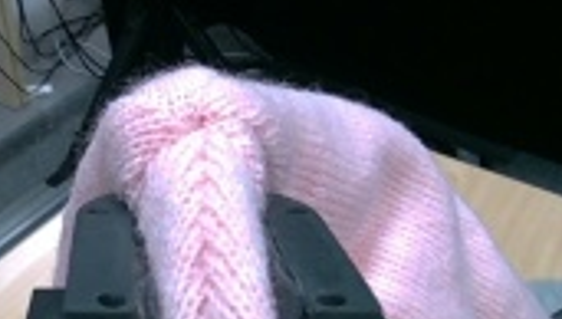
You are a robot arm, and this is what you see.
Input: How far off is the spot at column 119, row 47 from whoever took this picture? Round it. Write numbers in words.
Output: five feet
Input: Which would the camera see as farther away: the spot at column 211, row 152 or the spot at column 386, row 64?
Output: the spot at column 386, row 64
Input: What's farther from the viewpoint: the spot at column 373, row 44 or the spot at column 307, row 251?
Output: the spot at column 373, row 44
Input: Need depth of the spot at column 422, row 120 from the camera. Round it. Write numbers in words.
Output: five feet
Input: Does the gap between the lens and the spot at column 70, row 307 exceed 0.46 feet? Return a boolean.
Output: false
